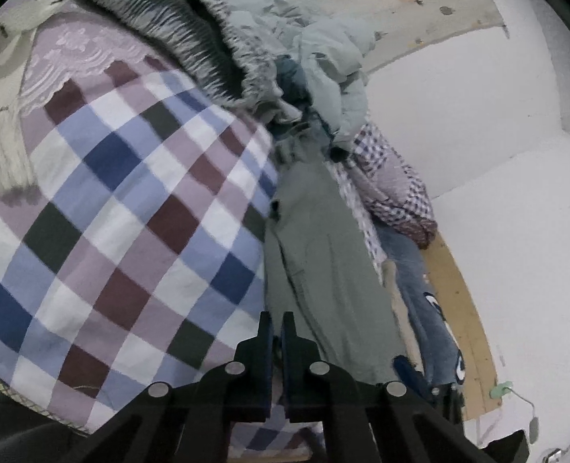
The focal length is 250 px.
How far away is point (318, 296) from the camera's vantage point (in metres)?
0.198

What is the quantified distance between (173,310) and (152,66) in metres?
0.174

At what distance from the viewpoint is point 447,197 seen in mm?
1596

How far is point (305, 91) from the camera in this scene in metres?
0.351

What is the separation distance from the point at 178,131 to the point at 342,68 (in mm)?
602

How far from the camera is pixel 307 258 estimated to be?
0.670 feet

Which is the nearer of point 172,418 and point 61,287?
point 172,418

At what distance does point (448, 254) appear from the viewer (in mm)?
1273

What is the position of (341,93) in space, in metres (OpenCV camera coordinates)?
(0.168, -0.408, 0.636)

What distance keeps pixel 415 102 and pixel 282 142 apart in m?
1.439

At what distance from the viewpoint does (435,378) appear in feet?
2.056

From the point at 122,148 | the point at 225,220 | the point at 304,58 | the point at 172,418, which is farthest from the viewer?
the point at 304,58

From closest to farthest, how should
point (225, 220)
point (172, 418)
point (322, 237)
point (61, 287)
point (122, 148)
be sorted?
point (172, 418), point (61, 287), point (122, 148), point (225, 220), point (322, 237)

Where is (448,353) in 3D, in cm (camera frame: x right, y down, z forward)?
(61.1, 42.8, 68.0)

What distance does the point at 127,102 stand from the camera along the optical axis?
10.9 cm

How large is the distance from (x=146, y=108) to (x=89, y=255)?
9.3cm

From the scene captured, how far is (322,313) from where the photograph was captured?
19.5cm

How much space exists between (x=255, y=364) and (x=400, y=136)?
1.641m

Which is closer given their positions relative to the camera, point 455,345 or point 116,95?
point 116,95

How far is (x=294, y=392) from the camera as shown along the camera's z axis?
68mm

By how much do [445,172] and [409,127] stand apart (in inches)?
19.14

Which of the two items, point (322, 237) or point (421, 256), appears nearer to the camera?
point (322, 237)

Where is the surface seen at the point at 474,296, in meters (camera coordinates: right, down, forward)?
(1.069, 0.328, 1.050)
